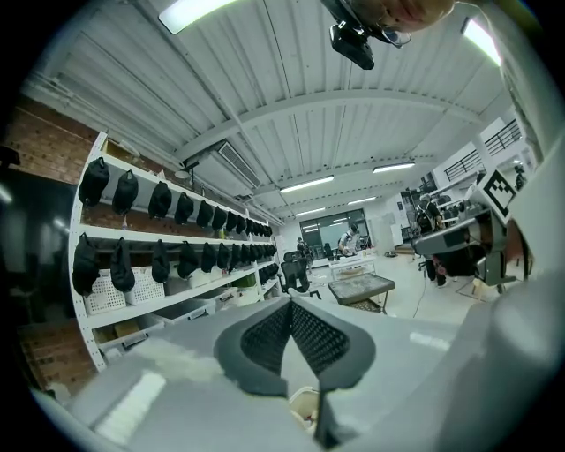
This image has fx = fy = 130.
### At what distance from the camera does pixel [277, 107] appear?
3.9 feet.

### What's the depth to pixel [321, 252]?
16.1 feet.

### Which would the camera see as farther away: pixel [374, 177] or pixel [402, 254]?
Pixel [402, 254].

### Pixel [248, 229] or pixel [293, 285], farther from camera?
Pixel [293, 285].

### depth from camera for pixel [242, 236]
6.7 feet.

